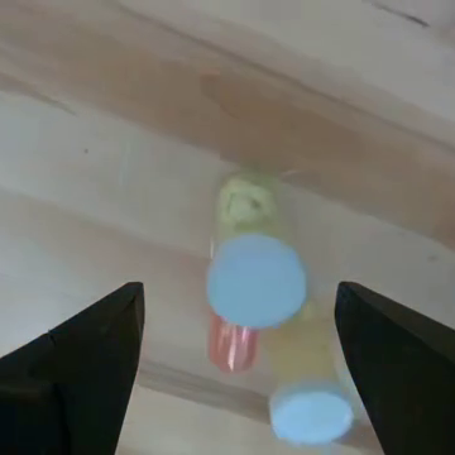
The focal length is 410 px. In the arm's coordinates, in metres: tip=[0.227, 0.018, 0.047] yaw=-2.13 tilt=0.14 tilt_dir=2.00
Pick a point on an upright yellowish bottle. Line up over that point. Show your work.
Upright yellowish bottle: pixel (257, 273)
Going straight down, the gripper lands at: (242, 297)
Offset right in the picture: about 0.004 m
Offset up in the picture: about 0.007 m
Picture right, in the arm's axes = (cos(yaw), sin(yaw)) = (cos(-2.13), sin(-2.13)) = (-0.531, -0.848)
Picture up, in the arm's axes = (-sin(yaw), cos(yaw)) = (0.848, -0.531)
Move = offset right * picture right + offset up * picture up = 0.004 * (-0.531, -0.848) + 0.007 * (0.848, -0.531) = (0.004, -0.007) m
New position = tip + move = (0.227, 0.018) + (0.004, -0.007) = (0.231, 0.011) m
Length of the move = sqrt(0.004^2 + (-0.007)^2) = 0.008 m
Already lined up (within 0.02 m)? 0.008 < 0.02, so yes
